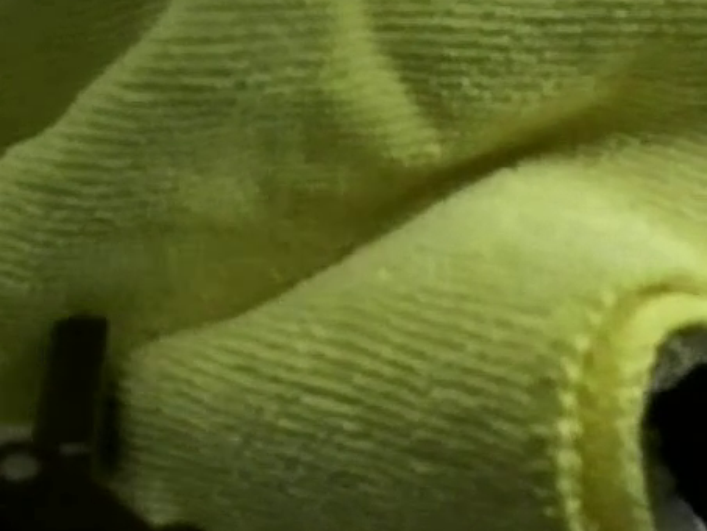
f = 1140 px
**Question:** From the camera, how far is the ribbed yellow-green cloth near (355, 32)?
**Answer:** approximately 12.9 centimeters

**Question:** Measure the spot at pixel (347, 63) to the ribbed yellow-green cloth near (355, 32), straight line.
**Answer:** approximately 0.4 centimeters

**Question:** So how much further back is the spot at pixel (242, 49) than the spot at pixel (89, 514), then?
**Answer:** approximately 2.2 centimeters

